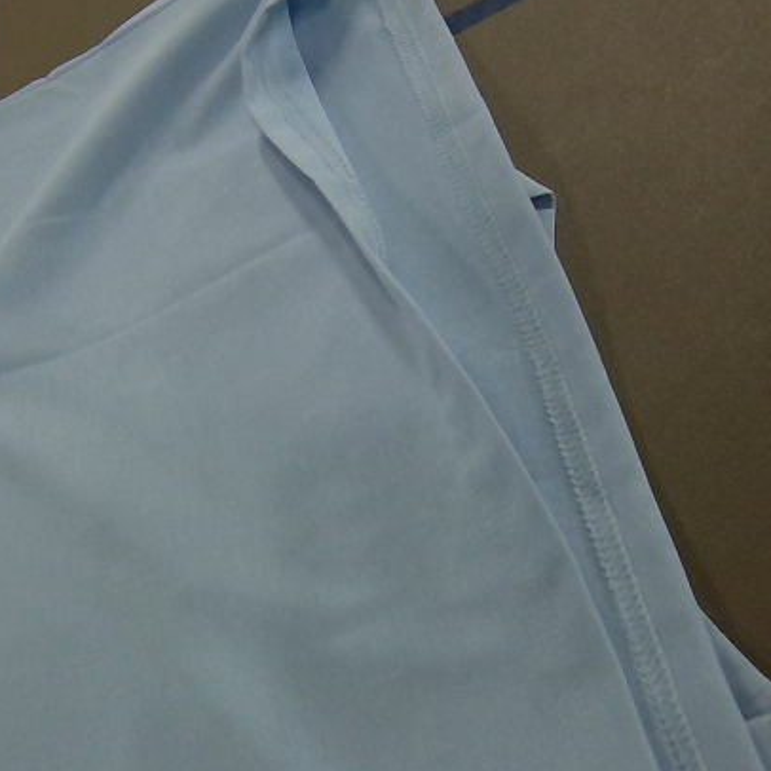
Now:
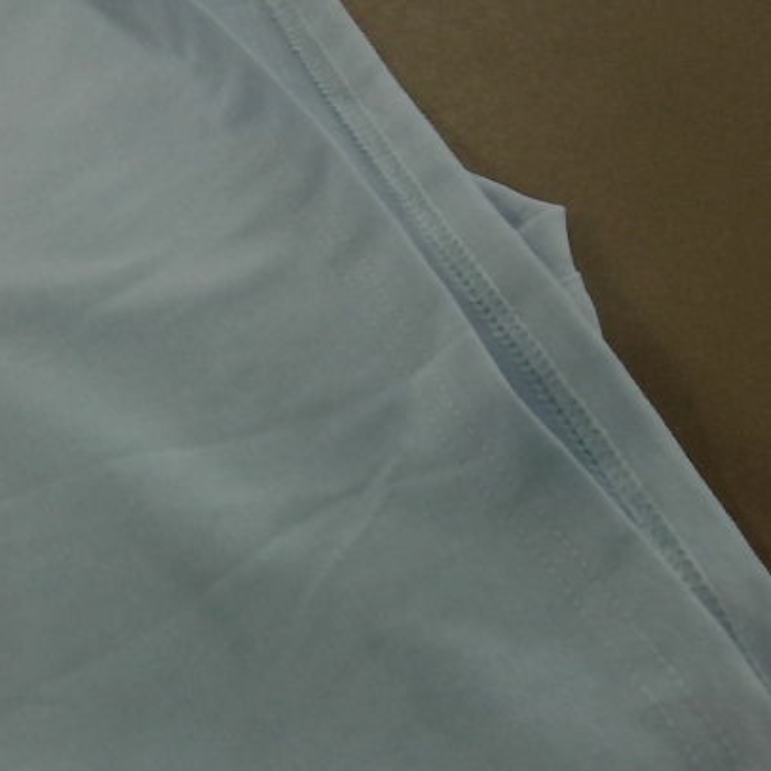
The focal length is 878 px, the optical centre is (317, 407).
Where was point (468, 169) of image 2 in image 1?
[706, 619]
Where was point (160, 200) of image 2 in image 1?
[393, 544]
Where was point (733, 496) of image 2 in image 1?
out of view
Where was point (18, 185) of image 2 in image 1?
[266, 478]
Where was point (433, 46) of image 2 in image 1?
[699, 464]
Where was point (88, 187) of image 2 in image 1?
[328, 504]
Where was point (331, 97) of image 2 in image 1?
[579, 489]
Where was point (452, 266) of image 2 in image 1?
[672, 733]
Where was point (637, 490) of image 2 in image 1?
out of view
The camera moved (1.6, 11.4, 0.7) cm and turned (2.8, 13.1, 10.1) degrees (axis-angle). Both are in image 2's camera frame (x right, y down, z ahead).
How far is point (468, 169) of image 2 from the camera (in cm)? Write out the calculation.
Same point in image 1: (706, 619)
Lens distortion: small
Corrected for the turn = (706, 619) rotated by (-2.8, -13.1, -10.1) degrees = (520, 597)
Shift in y = 597 − 169 = 428 px
Pixels from centre = 597 − 407 = 190 px
Depth = (focal length × move down − pixels from centre × move ahead) / shift = (878 × 11.4 − 190 × 0.7) / 428 = (10009.2 − 133) / 428 = 9876.2 / 428 = 23.1 cm
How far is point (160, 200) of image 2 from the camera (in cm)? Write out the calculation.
Same point in image 1: (393, 544)
Lens distortion: small
Corrected for the turn = (393, 544) rotated by (-2.8, -13.1, -10.1) degrees = (219, 591)
Shift in y = 591 − 200 = 391 px
Pixels from centre = 591 − 407 = 184 px
Depth = (focal length × move down − pixels from centre × move ahead) / shift = (878 × 11.4 − 184 × 0.7) / 391 = (10009.2 − 128.8) / 391 = 9880.4 / 391 = 25.3 cm
